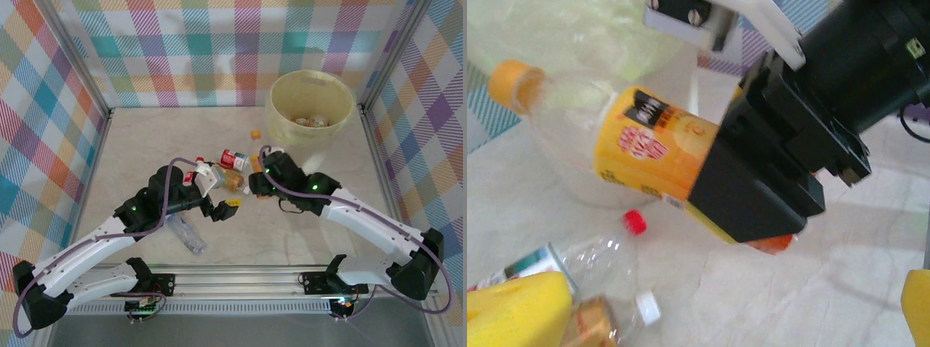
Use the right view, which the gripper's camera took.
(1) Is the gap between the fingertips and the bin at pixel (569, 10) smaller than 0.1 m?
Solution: no
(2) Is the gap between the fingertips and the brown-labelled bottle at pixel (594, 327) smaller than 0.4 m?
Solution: yes
